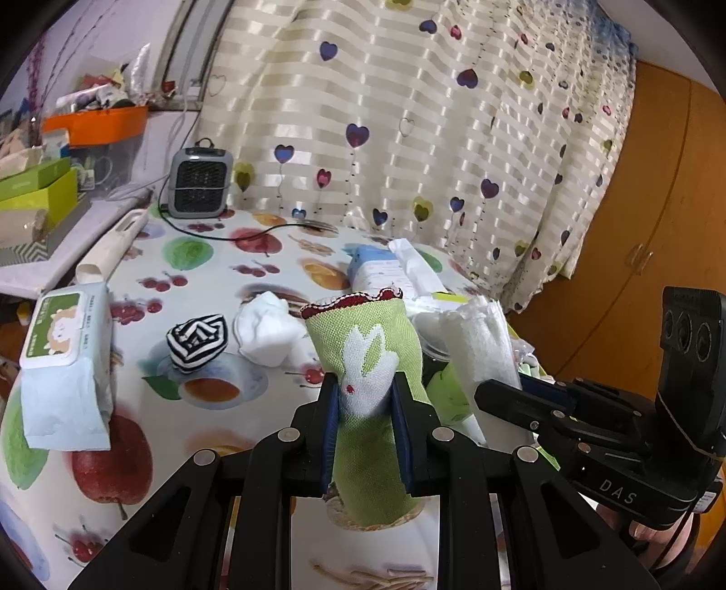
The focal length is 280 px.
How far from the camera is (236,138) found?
0.503 metres

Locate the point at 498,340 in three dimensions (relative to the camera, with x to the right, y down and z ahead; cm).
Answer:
(7.6, 1.8, 14.3)

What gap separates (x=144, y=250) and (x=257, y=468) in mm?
421

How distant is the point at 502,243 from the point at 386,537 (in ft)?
3.274

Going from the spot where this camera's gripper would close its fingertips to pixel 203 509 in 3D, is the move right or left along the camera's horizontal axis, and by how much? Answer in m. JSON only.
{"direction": "left", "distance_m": 0.038}

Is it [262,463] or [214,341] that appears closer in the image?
[262,463]

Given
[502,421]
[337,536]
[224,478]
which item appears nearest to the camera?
[224,478]

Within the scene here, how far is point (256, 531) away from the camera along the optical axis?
1.66 inches

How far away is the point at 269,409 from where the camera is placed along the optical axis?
0.743 ft

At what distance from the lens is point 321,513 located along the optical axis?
0.551ft

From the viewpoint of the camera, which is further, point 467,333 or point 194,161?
point 194,161

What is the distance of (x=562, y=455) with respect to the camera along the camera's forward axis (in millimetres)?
84

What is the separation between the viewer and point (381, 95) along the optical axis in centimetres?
53.6

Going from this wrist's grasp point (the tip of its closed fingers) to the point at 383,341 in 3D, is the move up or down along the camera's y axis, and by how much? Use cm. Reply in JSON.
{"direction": "up", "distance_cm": 2.1}

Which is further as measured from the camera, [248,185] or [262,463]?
[248,185]

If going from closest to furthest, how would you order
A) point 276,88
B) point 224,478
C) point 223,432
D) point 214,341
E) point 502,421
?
point 224,478, point 502,421, point 223,432, point 214,341, point 276,88

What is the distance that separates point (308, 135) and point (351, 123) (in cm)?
12.2

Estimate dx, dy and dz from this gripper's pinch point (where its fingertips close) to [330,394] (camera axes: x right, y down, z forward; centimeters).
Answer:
(-1.2, -0.3, -3.0)

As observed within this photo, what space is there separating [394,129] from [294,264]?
0.452 m

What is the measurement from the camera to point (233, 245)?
41.3 cm

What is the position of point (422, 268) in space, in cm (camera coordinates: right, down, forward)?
(8.0, -5.3, 36.5)

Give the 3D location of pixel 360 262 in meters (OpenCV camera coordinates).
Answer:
(-0.003, -0.065, 0.388)

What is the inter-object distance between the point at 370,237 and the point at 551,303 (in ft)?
2.836

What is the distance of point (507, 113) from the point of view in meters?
0.611

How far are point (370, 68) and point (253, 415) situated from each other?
2.407 feet

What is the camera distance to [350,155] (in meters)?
0.649

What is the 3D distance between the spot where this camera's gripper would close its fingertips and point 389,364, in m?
0.025
